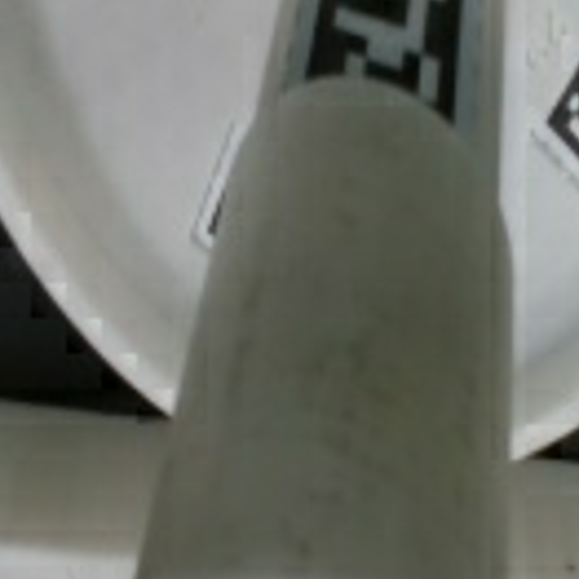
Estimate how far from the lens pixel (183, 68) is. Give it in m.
Approx. 0.168 m
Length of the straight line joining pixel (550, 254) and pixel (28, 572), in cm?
Approx. 15.3 cm
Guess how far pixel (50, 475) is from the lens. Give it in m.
Approx. 0.210 m
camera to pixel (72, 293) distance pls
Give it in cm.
Approx. 17.9 cm
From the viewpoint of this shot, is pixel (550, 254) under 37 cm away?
Yes
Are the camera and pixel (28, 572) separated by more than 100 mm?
Yes
